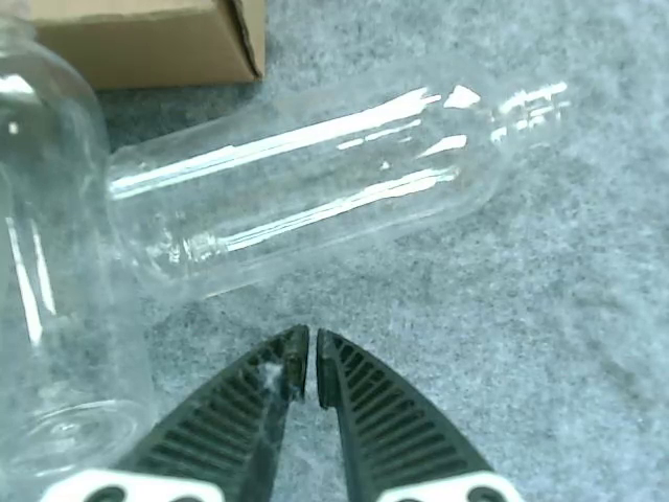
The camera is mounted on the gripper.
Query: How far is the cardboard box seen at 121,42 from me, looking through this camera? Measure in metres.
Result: Around 0.118 m.
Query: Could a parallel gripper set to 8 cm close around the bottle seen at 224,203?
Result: yes
